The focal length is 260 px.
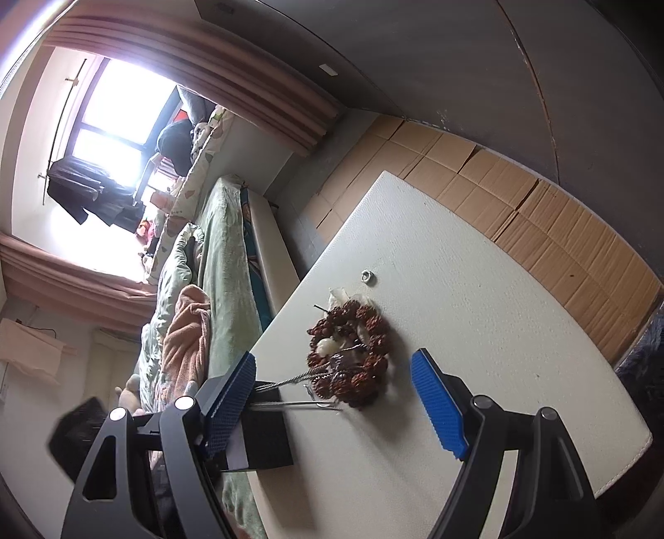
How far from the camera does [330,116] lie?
1380 mm

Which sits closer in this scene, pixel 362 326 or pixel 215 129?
pixel 362 326

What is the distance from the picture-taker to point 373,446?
0.188 metres

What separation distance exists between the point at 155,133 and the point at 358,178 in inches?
88.58

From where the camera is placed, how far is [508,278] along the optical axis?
146 millimetres

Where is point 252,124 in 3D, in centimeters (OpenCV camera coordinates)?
(-50.5, -101.7, 134.6)

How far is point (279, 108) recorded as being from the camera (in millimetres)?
1218

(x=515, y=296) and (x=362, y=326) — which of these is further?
(x=362, y=326)

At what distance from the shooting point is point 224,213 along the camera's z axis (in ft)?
3.351

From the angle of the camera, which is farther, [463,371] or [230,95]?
[230,95]

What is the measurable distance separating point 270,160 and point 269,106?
0.425 meters

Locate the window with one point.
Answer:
(111, 124)

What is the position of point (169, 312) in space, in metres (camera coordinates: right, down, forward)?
(-0.630, 0.113, 0.846)

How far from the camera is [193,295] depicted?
0.703 metres

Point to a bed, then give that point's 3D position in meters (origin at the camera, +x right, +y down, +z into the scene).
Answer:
(224, 248), at (-0.370, -0.120, 0.818)

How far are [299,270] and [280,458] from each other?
102.4cm

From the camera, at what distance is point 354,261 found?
0.908ft

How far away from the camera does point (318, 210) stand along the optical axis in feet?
4.157

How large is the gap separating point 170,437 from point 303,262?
118.5 cm
